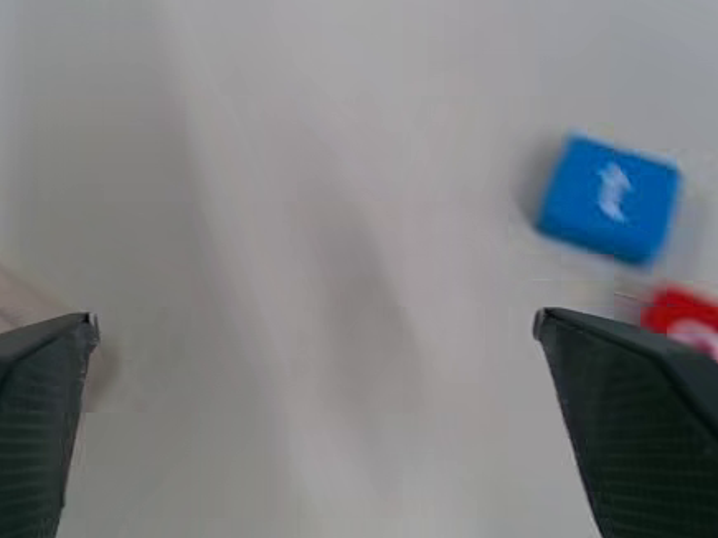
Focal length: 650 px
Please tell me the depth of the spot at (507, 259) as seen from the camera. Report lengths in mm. 182
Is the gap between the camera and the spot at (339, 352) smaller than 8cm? No.
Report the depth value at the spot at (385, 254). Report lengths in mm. 184
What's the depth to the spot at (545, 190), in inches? 7.7
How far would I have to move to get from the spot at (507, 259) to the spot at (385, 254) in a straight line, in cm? 3.3
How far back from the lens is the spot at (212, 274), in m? 0.182
